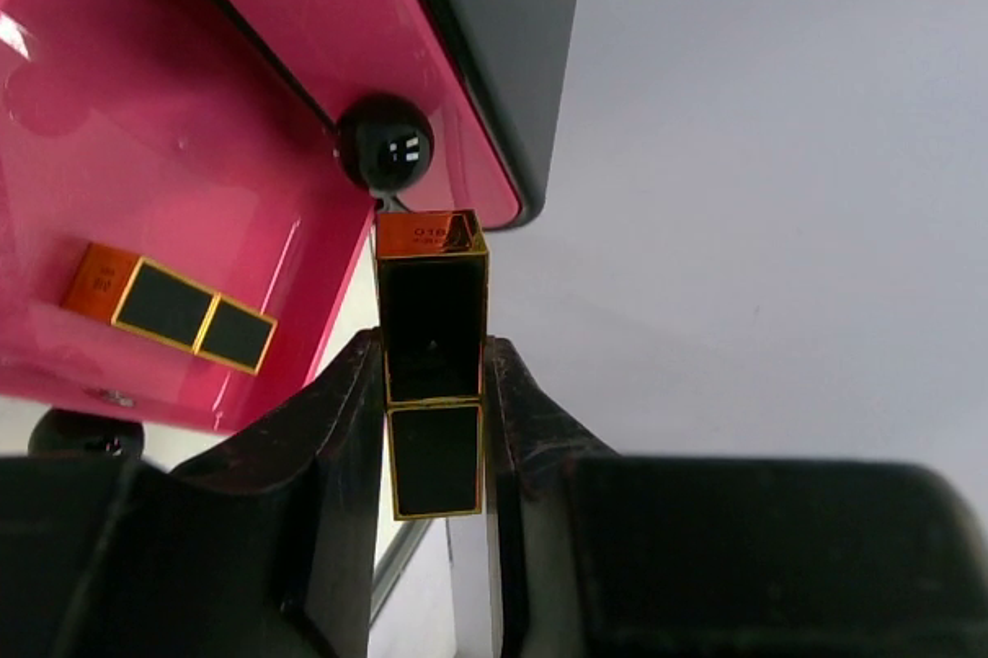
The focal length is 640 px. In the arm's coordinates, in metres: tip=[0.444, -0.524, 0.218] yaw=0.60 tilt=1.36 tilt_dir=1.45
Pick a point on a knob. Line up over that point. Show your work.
Knob: pixel (384, 144)
Where the gripper would land: (41, 320)
Gap right in the picture ≈ 0.033 m
Gap up in the picture ≈ 0.051 m
Picture right, in the arm's axes = (cos(yaw), sin(yaw)) = (cos(0.60), sin(0.60)) = (0.825, 0.565)
Picture up, in the arm's axes = (-sin(yaw), cos(yaw)) = (-0.565, 0.825)
Move = gap right × picture right + gap up × picture up = 0.033 × (0.825, 0.565) + 0.051 × (-0.565, 0.825) = (-0.002, 0.061) m
Goal = tip + move = (0.444, -0.524) + (-0.002, 0.061) = (0.442, -0.463) m
Length of the move = √((-0.002)² + 0.061²) = 0.061 m
Already lined up (within 0.02 m)? 0.061 ≥ 0.02, so no
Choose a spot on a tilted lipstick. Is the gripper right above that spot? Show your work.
Tilted lipstick: pixel (431, 299)
Where the gripper would land: (41, 320)
Gap right in the picture ≈ -0.019 m (measured in the arm's xy plane; from this camera angle, the point appears right of the landing spot)
Gap up in the picture ≈ 0.013 m
Picture right, in the arm's axes = (cos(yaw), sin(yaw)) = (cos(0.60), sin(0.60)) = (0.825, 0.565)
Picture up, in the arm's axes = (-sin(yaw), cos(yaw)) = (-0.565, 0.825)
Move = gap right × picture right + gap up × picture up = -0.019 × (0.825, 0.565) + 0.013 × (-0.565, 0.825) = (-0.023, 0.000) m
Goal = tip + move = (0.444, -0.524) + (-0.023, 0.000) = (0.421, -0.524) m
Length of the move = √((-0.023)² + 0.000²) = 0.023 m
Lined up (within 0.02 m)? 0.023 ≥ 0.02, so no
